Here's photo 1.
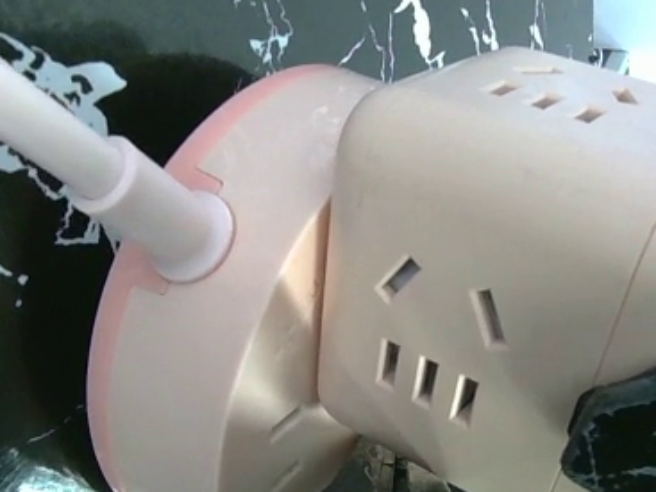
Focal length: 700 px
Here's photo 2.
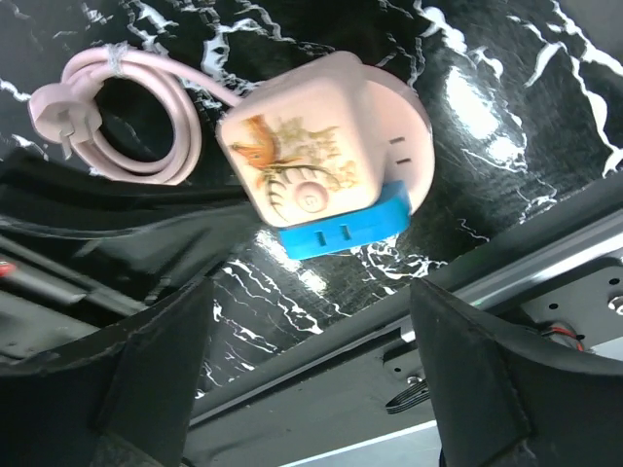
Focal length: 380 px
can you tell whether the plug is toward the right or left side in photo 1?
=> right
